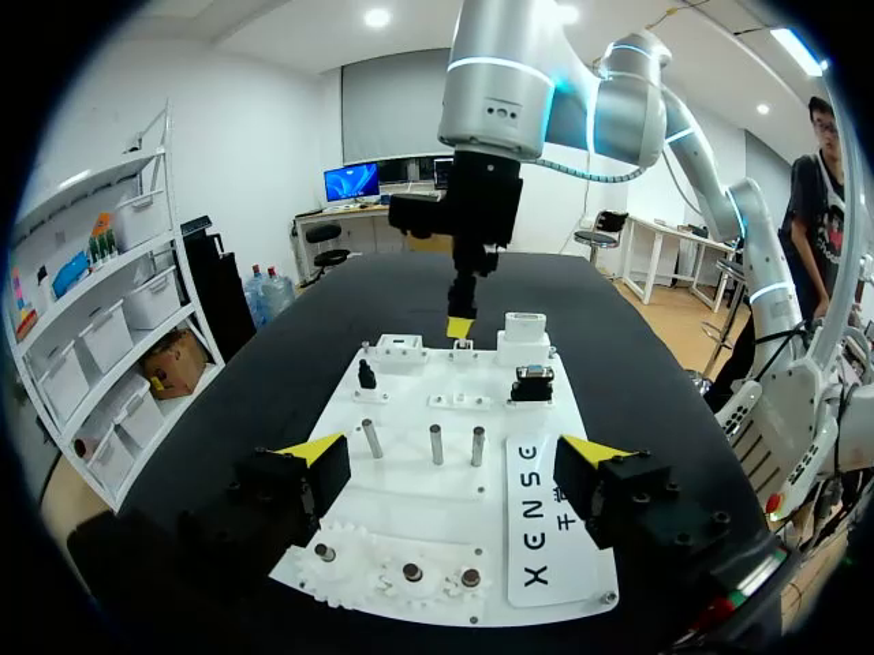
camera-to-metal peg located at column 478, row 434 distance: 7.6 in.
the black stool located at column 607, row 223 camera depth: 72.2 in.
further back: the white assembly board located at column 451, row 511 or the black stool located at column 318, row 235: The black stool.
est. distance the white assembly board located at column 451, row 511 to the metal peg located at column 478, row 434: 2.4 in.
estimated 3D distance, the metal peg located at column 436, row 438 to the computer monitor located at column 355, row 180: 122.5 in.
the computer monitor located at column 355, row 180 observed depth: 103.1 in.
